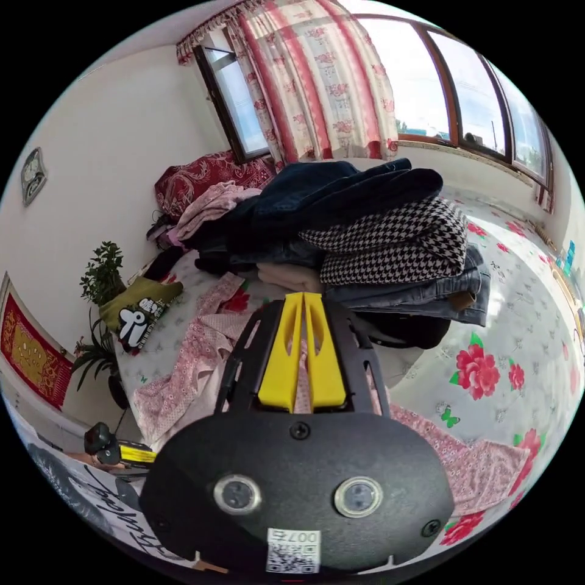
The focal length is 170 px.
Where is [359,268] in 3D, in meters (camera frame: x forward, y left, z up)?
(0.271, -0.109, 0.050)

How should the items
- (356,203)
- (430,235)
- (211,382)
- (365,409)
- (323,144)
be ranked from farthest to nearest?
(323,144)
(211,382)
(356,203)
(430,235)
(365,409)

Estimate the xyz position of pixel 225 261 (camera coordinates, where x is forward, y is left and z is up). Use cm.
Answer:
(65.1, 27.8, 15.0)

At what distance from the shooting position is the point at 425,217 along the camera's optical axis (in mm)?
163

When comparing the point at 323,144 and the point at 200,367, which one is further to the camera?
the point at 323,144

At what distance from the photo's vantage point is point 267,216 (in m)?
0.295

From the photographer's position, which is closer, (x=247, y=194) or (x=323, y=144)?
(x=247, y=194)

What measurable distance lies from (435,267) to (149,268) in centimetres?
135.2

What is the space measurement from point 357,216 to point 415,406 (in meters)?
0.357

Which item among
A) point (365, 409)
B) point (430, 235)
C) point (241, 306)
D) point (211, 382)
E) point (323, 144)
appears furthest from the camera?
point (323, 144)

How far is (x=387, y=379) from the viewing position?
28.9 cm

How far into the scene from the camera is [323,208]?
0.817ft

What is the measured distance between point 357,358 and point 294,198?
1.004 ft

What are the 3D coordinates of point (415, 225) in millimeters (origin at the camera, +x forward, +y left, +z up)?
(178, -157, 94)

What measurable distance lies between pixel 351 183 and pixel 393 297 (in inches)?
7.69

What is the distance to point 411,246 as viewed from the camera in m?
0.198

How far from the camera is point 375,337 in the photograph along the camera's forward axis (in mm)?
349

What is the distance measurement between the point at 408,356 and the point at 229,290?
58.8cm

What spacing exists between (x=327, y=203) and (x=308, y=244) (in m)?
0.113

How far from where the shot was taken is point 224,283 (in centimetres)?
63.7

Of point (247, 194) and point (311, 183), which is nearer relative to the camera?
point (311, 183)

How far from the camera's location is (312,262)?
15.26 inches

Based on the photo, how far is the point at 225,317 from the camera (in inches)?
18.75
